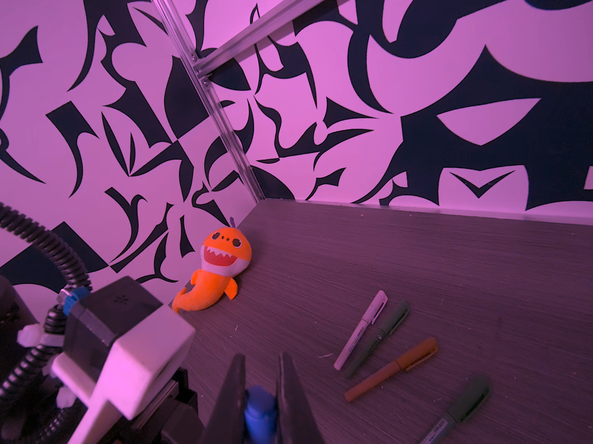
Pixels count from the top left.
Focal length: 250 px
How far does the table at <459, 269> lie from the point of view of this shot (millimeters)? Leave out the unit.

431

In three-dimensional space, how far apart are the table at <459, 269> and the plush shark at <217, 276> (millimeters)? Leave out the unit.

448

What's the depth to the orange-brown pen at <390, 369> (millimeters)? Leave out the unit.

345

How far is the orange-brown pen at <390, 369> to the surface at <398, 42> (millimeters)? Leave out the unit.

458

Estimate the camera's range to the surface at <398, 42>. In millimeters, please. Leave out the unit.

429

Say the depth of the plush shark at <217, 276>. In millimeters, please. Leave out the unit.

539

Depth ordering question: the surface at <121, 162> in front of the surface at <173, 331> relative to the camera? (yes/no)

No.

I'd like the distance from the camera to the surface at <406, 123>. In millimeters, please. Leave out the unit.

501

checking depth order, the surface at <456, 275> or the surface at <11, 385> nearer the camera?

surface at <11, 385>

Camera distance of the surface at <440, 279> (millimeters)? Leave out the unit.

428

